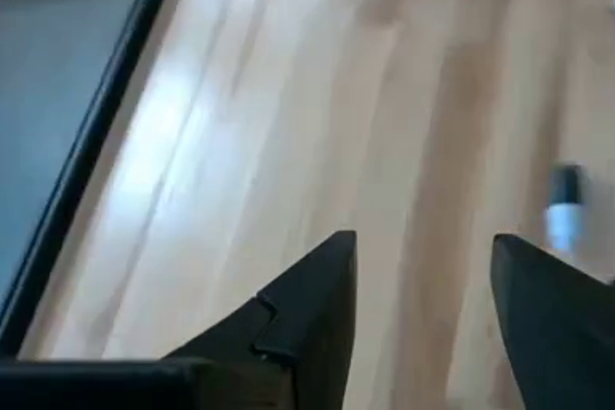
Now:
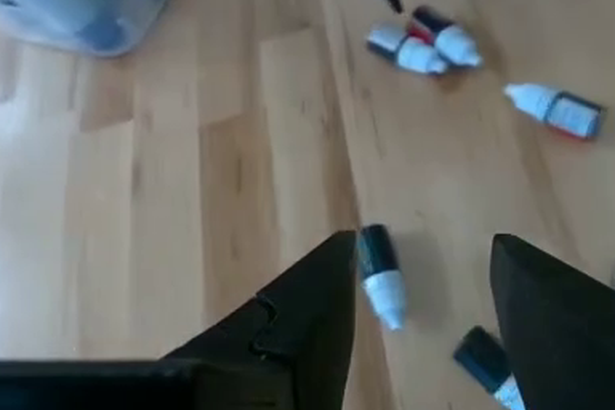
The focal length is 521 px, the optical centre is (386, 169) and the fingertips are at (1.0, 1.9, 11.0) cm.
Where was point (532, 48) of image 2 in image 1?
out of view
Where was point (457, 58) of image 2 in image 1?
out of view
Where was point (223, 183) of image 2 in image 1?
[456, 99]
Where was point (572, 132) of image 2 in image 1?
out of view
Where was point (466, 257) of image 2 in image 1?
out of view
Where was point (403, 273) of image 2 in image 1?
[585, 209]
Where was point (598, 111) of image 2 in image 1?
out of view
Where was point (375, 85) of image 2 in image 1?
[606, 45]
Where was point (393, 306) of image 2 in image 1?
[569, 233]
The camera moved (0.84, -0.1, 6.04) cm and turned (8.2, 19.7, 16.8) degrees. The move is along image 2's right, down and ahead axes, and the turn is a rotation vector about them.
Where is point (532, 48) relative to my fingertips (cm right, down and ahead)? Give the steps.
Match in image 1: out of view, so can't triangulate
Depth ≈ 29.4 cm
Right of the camera = (x - centre x) × depth / focal length = (532 - 386) × 29.4 / 521 = 8.2 cm
Down from the camera = (y - centre y) × depth / focal length = (48 - 169) × 29.4 / 521 = -6.8 cm
From the fingertips = (right, down, depth) - fingertips = (8.2, -6.8, 29.4) - (1.0, 1.9, 11.0) = (7.2, -8.7, 18.4) cm
Between the fingers? no
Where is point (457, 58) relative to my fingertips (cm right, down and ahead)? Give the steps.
Match in image 1: out of view, so can't triangulate
Depth ≈ 28.9 cm
Right of the camera = (x - centre x) × depth / focal length = (457 - 386) × 28.9 / 521 = 3.9 cm
Down from the camera = (y - centre y) × depth / focal length = (58 - 169) × 28.9 / 521 = -6.2 cm
From the fingertips = (right, down, depth) - fingertips = (3.9, -6.2, 28.9) - (1.0, 1.9, 11.0) = (2.9, -8.1, 17.9) cm
Between the fingers? no
